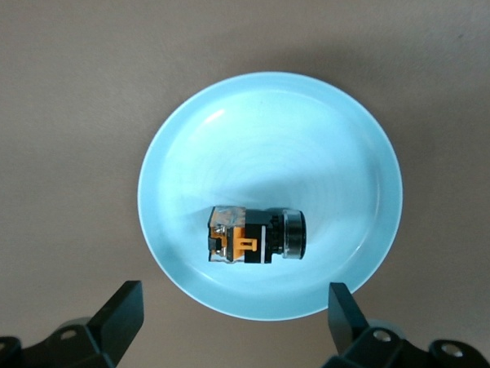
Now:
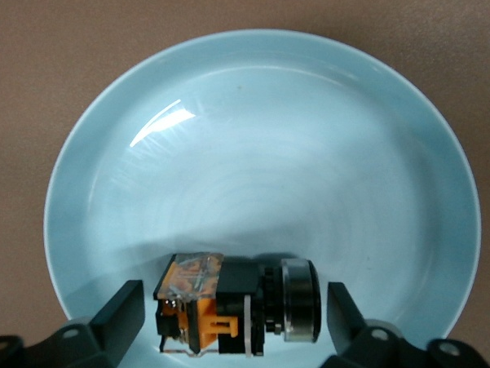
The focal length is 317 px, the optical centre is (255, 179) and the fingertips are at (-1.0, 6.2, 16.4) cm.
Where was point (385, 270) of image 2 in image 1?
[348, 221]
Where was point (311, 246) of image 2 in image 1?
[301, 203]
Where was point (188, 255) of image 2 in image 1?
[223, 207]
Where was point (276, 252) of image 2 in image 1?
[279, 207]
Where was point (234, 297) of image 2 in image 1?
[256, 227]
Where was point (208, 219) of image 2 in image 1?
[236, 183]
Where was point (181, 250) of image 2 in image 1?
[218, 204]
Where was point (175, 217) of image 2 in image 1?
[216, 182]
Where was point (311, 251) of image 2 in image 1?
[301, 206]
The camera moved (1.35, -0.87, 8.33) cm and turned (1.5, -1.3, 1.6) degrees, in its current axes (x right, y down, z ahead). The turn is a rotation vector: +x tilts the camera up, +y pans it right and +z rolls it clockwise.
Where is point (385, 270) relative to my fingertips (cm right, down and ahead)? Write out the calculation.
In image 1: (348, 221)
Lens distortion: small
Without the rotation = (348, 221) rotated by (-1.5, 1.3, -1.6) degrees = (357, 227)
Disparity in y = 227 - 270 = -43 px
Pixels from centre = 227 - 179 = 48 px
Depth = (focal length * move down - pixels from centre * move ahead) / disparity = (317 * (-0.87) - 48 * 8.33) / (-43) = (-275.79 - 399.84) / (-43) = -675.63 / (-43) = 15.7 cm
Right of the camera = (x - centre x) * depth / focal length = (385 - 255) * 15.7 / 317 = 6.4 cm
Down from the camera = (y - centre y) * depth / focal length = (270 - 179) * 15.7 / 317 = 4.5 cm
From the fingertips = (right, down, depth) - fingertips = (6.4, 4.5, 15.7) - (-1.0, 6.2, 16.4) = (7.4, -1.7, -0.7) cm
Is that point where the fingertips would close? no
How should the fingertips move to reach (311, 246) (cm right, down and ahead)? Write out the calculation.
In image 1: (301, 203)
Lens distortion: small
Without the rotation = (301, 203) rotated by (-1.5, 1.3, -1.6) degrees = (309, 210)
Disparity in y = 210 - 246 = -36 px
Pixels from centre = 210 - 179 = 31 px
Depth = (focal length * move down - pixels from centre * move ahead) / disparity = (317 * (-0.87) - 31 * 8.33) / (-36) = (-275.79 - 258.23) / (-36) = -534.02 / (-36) = 14.8 cm
Right of the camera = (x - centre x) * depth / focal length = (311 - 255) * 14.8 / 317 = 2.6 cm
Down from the camera = (y - centre y) * depth / focal length = (246 - 179) * 14.8 / 317 = 3.1 cm
From the fingertips = (right, down, depth) - fingertips = (2.6, 3.1, 14.8) - (-1.0, 6.2, 16.4) = (3.6, -3.1, -1.6) cm
Is that point where the fingertips would close? no
